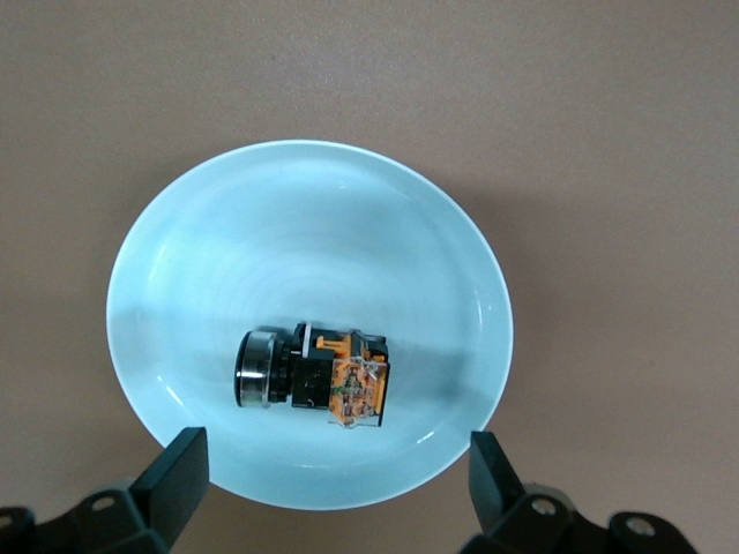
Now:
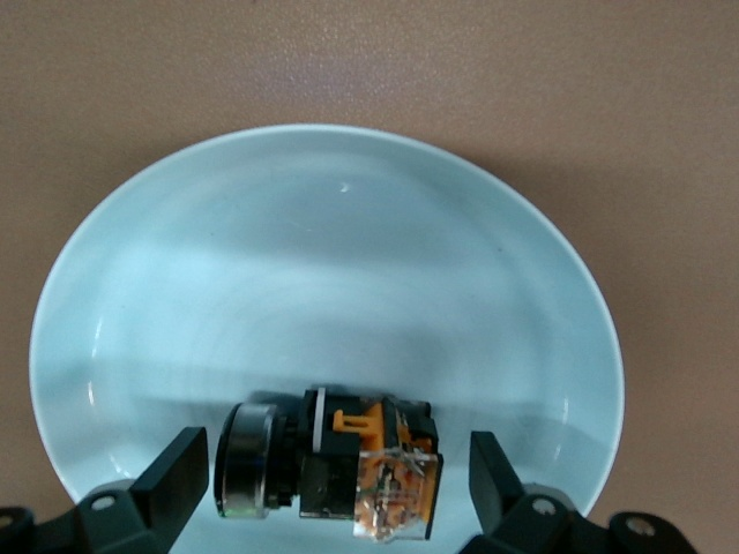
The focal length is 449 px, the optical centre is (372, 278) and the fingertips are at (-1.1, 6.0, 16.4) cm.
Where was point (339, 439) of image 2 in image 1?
[320, 352]
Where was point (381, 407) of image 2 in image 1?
[350, 337]
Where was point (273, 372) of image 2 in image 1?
[274, 311]
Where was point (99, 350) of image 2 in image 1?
[152, 291]
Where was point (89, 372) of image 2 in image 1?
[144, 308]
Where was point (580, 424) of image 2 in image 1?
[486, 351]
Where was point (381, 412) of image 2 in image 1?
[350, 340]
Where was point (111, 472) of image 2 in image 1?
[157, 384]
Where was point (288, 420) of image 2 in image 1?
[284, 343]
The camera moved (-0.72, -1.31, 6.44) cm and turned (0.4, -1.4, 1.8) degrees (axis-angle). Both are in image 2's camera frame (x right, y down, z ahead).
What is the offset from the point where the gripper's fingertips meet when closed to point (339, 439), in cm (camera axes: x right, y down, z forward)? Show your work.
In image 1: (320, 352)
Lens distortion: small
Without the rotation = (320, 352) rotated by (-0.4, 1.4, -1.8) degrees = (333, 356)
Shift in y = 356 - 439 = -83 px
Pixels from centre = 356 - 278 = 78 px
Depth = (focal length * move down - pixels from centre * move ahead) / shift = (449 * (-1.31) - 78 * 6.44) / (-83) = (-588.19 - 502.32) / (-83) = -1090.51 / (-83) = 13.1 cm
Right of the camera = (x - centre x) * depth / focal length = (339 - 372) * 13.1 / 449 = -1.0 cm
Down from the camera = (y - centre y) * depth / focal length = (439 - 278) * 13.1 / 449 = 4.7 cm
Offset = (right, down, depth) - fingertips = (-1.0, 4.7, 13.1) - (-1.1, 6.0, 16.4) = (0.1, -1.3, -3.3) cm
Would the fingertips close on that exact spot? maybe
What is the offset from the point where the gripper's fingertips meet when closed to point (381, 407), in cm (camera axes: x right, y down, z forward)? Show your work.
In image 1: (350, 337)
Lens distortion: small
Without the rotation = (350, 337) rotated by (-0.4, 1.4, -1.8) degrees = (363, 341)
Shift in y = 341 - 407 = -66 px
Pixels from centre = 341 - 278 = 63 px
Depth = (focal length * move down - pixels from centre * move ahead) / shift = (449 * (-1.31) - 63 * 6.44) / (-66) = (-588.19 - 405.72) / (-66) = -993.91 / (-66) = 15.1 cm
Right of the camera = (x - centre x) * depth / focal length = (381 - 372) * 15.1 / 449 = 0.3 cm
Down from the camera = (y - centre y) * depth / focal length = (407 - 278) * 15.1 / 449 = 4.3 cm
Offset = (right, down, depth) - fingertips = (0.3, 4.3, 15.1) - (-1.1, 6.0, 16.4) = (1.4, -1.7, -1.3) cm
Would the fingertips close on that exact spot? maybe
